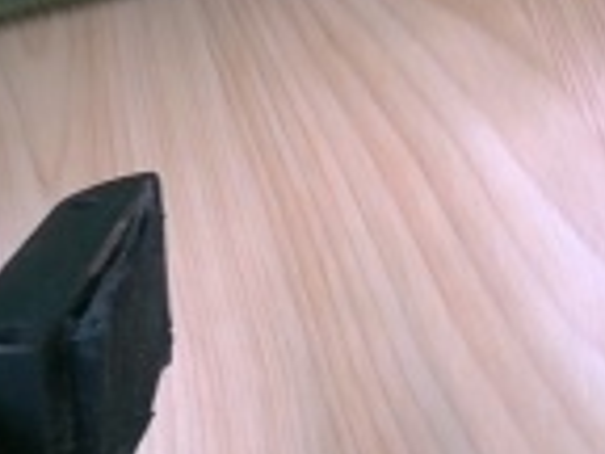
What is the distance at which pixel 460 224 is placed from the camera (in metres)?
0.218

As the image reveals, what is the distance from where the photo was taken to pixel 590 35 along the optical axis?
0.797ft

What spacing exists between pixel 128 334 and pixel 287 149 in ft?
0.500

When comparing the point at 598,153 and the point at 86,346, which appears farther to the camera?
the point at 598,153

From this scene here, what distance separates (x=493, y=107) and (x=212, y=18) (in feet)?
0.279

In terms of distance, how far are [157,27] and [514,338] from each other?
5.31 inches

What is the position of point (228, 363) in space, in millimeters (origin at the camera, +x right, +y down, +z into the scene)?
(-16, 30, 206)

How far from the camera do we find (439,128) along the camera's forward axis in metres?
0.233

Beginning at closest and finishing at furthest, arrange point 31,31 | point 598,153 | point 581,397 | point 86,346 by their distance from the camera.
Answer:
point 86,346, point 581,397, point 598,153, point 31,31

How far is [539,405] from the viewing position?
193 millimetres

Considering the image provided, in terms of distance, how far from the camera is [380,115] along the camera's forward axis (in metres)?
0.237

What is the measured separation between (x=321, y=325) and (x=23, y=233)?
79 millimetres

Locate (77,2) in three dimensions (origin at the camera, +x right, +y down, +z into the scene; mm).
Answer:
(-65, -66, 268)

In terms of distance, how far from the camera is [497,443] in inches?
7.48

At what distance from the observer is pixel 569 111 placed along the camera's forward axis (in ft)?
0.757

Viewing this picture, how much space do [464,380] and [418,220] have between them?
4.1 centimetres

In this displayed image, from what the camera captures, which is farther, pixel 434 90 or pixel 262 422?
pixel 434 90

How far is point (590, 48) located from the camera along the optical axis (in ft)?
0.790

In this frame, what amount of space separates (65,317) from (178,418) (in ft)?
0.432

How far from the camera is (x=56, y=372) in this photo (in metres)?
0.072

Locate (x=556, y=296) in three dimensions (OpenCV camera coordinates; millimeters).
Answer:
(58, 16, 205)

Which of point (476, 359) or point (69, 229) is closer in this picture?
point (69, 229)

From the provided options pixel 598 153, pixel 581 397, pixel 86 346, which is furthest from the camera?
pixel 598 153
